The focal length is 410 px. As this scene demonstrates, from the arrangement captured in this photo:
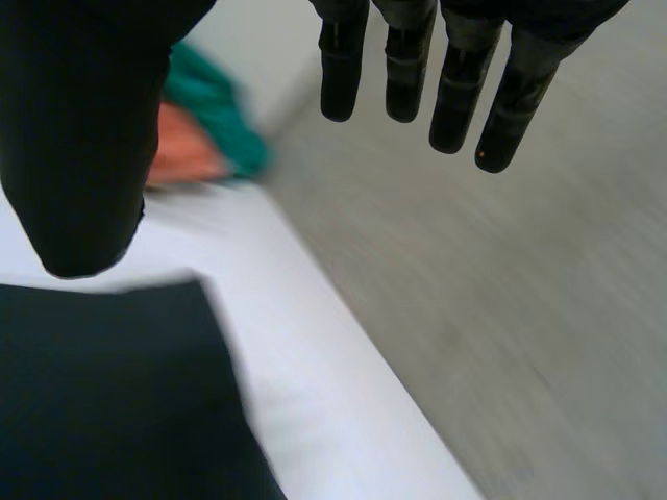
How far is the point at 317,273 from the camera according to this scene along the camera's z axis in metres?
0.732

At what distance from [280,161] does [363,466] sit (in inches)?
25.84

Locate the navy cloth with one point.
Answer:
[105,396]

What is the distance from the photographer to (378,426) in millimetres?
481

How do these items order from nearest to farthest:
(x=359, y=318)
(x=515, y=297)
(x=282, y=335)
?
(x=282, y=335) < (x=515, y=297) < (x=359, y=318)

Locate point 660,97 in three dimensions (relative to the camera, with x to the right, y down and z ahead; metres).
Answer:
(0.445, -0.201, 0.548)

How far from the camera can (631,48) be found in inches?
22.80

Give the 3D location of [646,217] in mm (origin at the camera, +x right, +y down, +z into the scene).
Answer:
(410, -38, 525)

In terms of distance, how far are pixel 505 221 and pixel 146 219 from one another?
49.6 centimetres

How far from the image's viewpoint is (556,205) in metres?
0.585

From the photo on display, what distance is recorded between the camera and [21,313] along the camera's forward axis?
24.5cm

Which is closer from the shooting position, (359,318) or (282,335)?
(282,335)

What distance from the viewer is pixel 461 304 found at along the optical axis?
625 millimetres

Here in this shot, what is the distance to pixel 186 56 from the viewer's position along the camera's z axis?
655mm

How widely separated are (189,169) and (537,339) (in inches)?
20.48

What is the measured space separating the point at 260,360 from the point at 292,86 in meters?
0.658

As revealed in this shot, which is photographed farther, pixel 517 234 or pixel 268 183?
pixel 268 183

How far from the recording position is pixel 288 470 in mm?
318
